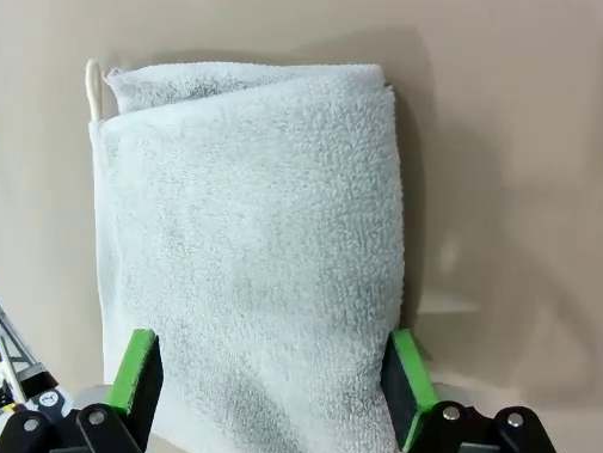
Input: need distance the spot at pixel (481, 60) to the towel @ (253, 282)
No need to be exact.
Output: about 100 mm
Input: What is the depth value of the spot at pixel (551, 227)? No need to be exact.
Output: about 107 mm
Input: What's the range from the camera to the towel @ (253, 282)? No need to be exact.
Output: about 145 mm
